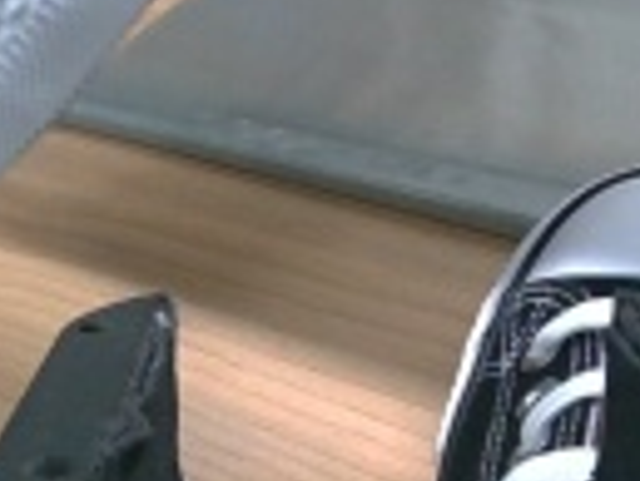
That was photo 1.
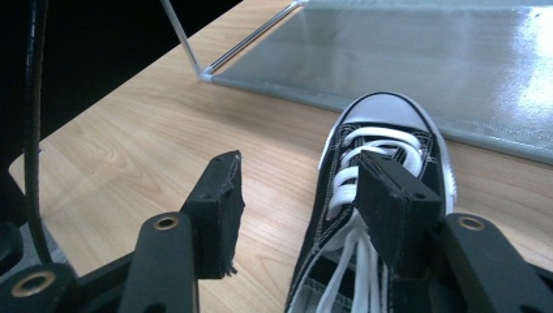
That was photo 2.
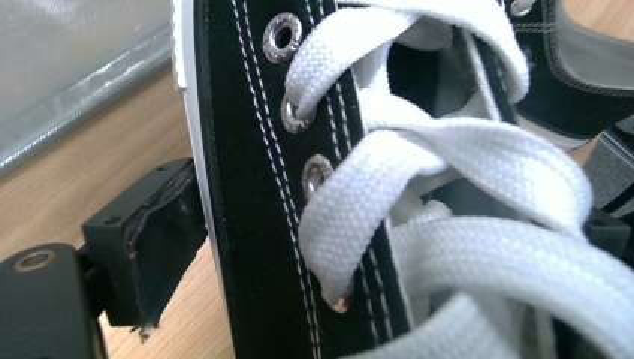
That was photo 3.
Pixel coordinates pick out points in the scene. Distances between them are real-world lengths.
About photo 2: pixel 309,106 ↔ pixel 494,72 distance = 182 mm
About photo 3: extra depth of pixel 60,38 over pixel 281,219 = 132 mm
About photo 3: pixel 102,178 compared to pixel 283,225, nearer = Pixel 283,225
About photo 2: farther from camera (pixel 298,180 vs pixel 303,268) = Pixel 298,180
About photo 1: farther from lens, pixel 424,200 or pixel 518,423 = Pixel 424,200
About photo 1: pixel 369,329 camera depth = 297 mm
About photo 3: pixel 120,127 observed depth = 197 mm
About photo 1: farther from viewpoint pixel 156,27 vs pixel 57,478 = Pixel 156,27
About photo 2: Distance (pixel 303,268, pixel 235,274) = 100 mm
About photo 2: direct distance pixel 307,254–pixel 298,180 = 124 mm
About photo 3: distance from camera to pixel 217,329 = 176 mm
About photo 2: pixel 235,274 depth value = 210 mm
